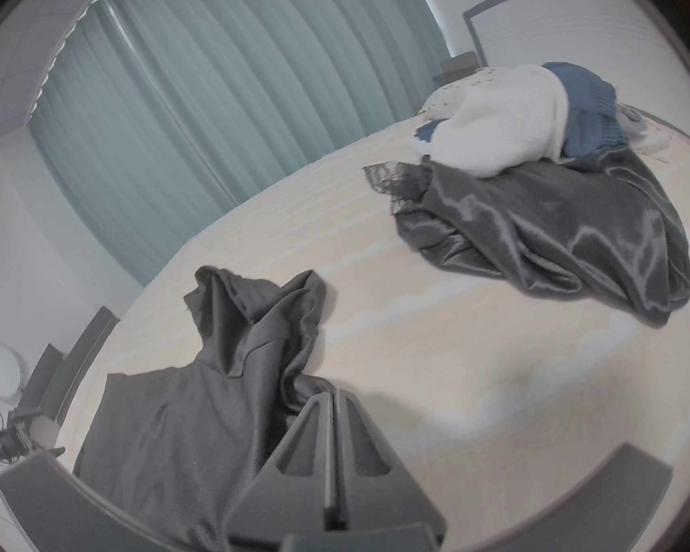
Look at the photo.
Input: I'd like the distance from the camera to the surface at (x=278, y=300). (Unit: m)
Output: 0.153 m
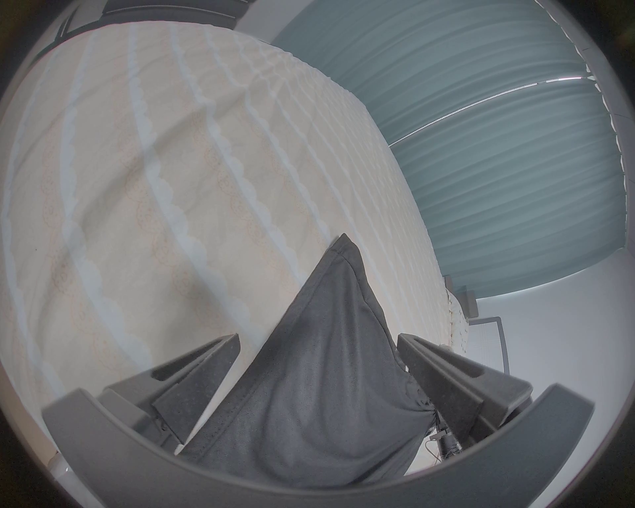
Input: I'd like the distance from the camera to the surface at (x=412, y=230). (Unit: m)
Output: 0.691 m
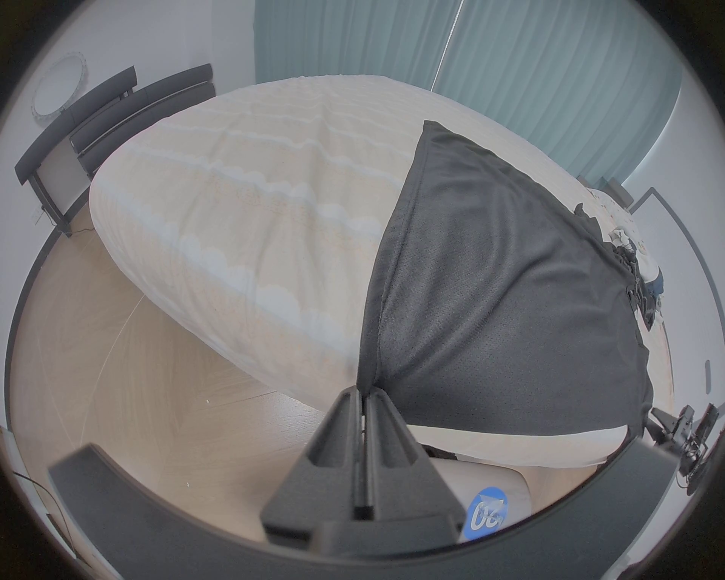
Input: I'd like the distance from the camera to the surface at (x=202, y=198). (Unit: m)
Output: 0.122 m
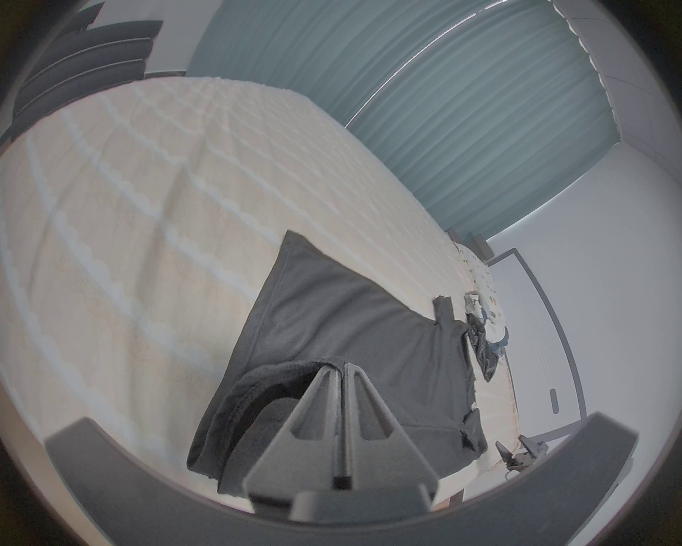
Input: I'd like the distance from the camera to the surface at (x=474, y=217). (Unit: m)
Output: 1.508 m
